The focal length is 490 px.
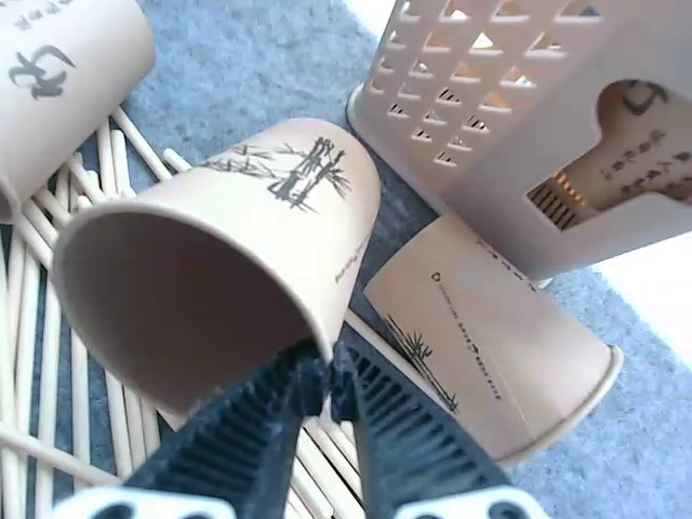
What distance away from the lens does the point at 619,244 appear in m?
0.189

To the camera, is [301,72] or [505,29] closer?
[505,29]

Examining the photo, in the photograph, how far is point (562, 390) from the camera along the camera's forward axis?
0.563 feet

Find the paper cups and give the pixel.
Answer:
[217,249]

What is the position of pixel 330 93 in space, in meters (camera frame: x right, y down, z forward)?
(-0.015, -0.088, 0.258)

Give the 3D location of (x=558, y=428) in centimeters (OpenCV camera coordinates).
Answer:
(6.9, 5.8, 16.9)

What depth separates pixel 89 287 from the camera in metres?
0.132

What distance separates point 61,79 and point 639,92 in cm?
19.3

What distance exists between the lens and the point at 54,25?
0.566 ft

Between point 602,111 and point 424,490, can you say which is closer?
point 424,490

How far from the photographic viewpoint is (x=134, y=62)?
20.5 centimetres

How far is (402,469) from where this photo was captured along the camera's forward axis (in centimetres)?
8.2

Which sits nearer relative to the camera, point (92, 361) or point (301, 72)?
point (92, 361)

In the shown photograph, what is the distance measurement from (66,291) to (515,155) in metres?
0.158

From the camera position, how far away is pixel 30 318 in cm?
19.4

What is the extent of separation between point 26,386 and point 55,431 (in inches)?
0.82

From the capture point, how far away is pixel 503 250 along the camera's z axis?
240mm

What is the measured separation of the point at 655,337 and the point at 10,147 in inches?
12.35
